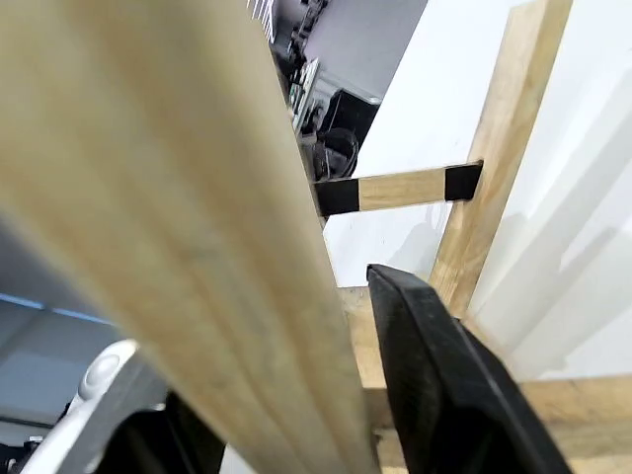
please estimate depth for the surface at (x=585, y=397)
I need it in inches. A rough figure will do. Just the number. 3
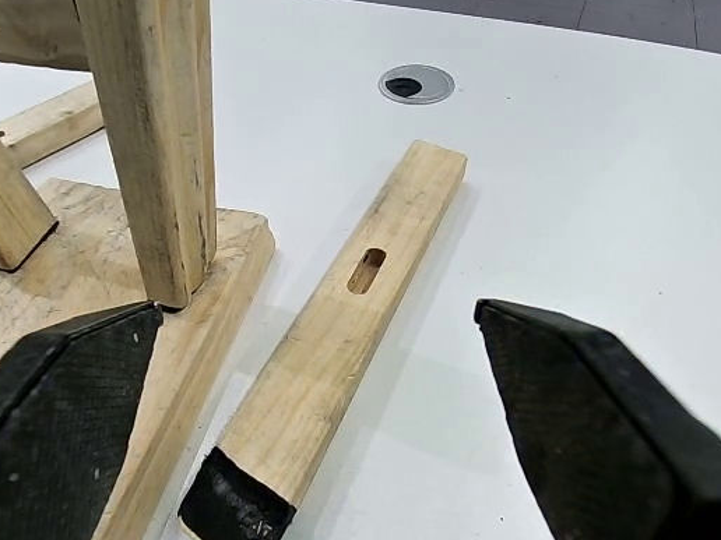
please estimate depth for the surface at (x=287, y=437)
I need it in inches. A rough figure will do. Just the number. 6
